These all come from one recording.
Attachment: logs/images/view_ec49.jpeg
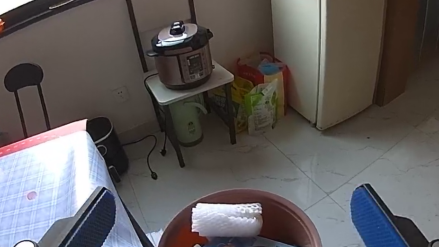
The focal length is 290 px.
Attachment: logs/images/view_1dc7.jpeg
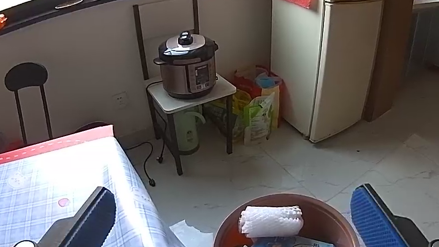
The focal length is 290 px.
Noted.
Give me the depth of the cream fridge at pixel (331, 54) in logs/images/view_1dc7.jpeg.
~1.43m
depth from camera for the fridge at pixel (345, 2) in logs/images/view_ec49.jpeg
~1.27m
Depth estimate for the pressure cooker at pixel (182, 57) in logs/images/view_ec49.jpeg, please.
~1.27m
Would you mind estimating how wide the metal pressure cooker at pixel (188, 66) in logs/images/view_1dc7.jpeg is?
~0.28m
